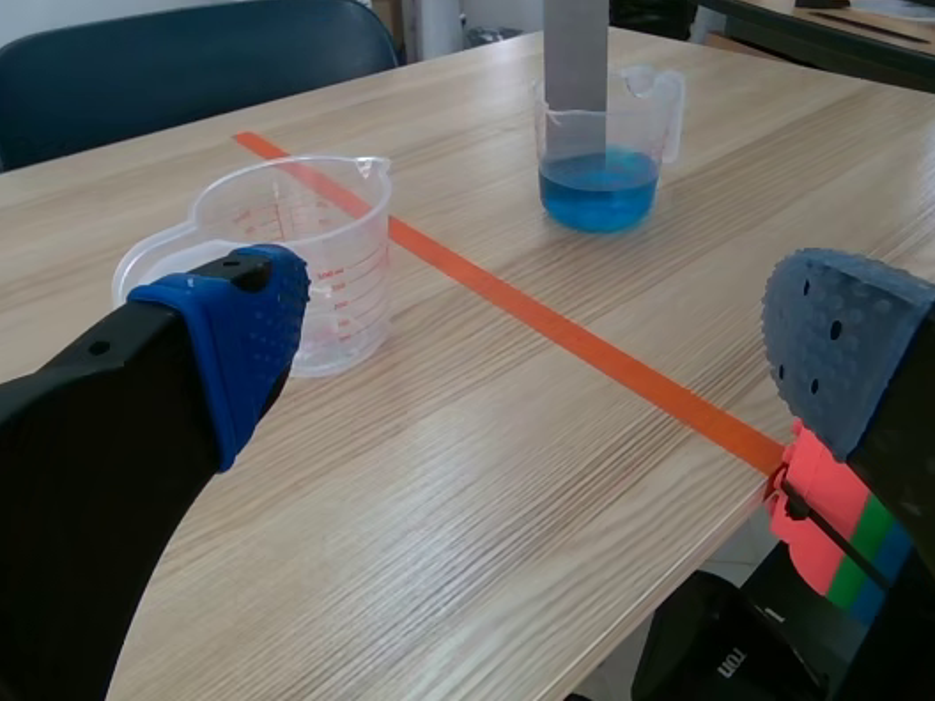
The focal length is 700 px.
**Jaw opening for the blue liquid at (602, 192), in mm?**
51 mm.

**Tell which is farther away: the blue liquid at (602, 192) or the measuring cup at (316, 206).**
The blue liquid.

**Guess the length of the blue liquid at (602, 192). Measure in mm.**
74 mm.

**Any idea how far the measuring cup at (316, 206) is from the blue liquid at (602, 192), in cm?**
18 cm.

